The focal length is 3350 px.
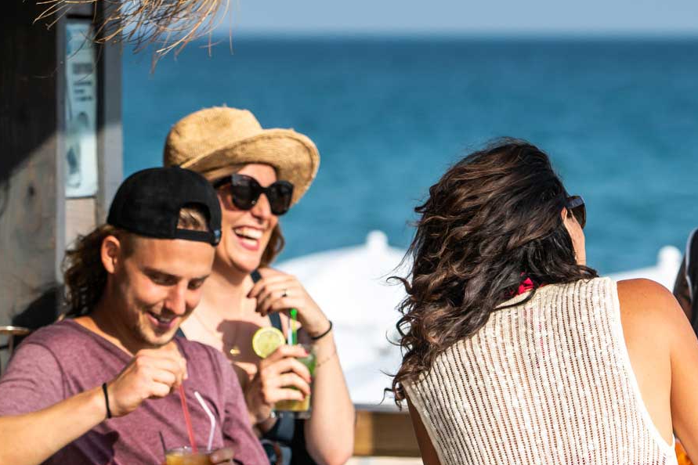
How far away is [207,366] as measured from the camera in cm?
631

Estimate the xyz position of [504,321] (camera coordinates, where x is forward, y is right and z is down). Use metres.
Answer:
(4.47, 0.21, 0.12)

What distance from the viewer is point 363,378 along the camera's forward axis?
54.5ft

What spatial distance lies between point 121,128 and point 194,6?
137cm

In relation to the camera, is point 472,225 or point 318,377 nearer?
point 472,225

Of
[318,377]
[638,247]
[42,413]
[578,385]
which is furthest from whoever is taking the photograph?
[638,247]

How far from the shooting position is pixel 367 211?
213ft

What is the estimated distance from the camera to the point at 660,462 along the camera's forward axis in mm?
4388

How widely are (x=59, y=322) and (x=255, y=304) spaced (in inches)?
30.0

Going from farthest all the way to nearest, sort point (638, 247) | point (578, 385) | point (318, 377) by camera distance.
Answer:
point (638, 247)
point (318, 377)
point (578, 385)

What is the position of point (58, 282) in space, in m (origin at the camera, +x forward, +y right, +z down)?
(7.38, -0.64, 0.11)

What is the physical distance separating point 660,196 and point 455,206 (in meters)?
60.9

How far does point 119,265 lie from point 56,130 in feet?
4.14

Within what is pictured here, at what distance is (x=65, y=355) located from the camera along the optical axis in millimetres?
6098

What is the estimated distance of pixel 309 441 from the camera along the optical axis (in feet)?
22.7

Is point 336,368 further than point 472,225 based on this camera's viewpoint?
Yes

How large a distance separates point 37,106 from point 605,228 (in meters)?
54.4

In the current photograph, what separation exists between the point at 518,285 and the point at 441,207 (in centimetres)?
20

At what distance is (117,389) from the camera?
5.56m

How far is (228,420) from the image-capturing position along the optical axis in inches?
247

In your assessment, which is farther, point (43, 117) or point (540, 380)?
point (43, 117)

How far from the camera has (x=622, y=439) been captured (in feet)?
14.3

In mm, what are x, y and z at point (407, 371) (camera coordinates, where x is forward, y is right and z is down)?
(4593, 81, 190)
